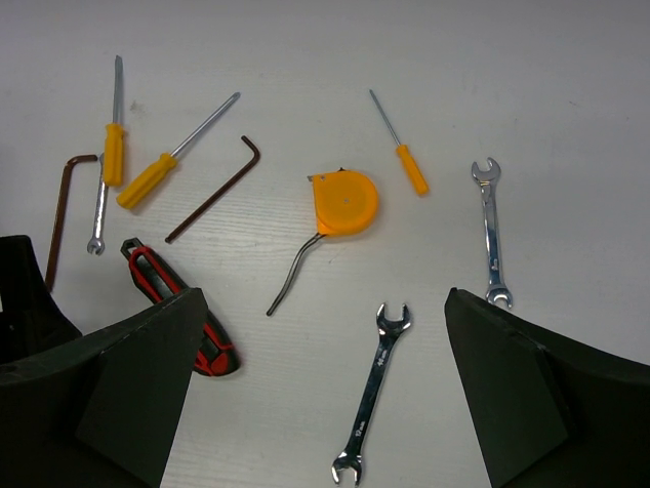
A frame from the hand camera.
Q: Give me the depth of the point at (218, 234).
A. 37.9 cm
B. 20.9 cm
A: A
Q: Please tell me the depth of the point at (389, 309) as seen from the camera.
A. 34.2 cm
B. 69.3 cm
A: A
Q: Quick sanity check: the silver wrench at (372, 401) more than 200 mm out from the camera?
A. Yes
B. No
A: A
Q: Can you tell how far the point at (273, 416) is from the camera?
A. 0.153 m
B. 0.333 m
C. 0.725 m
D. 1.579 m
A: B
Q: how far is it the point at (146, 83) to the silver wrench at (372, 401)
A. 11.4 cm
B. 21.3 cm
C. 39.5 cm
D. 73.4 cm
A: C
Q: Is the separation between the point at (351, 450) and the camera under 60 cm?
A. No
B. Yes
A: B
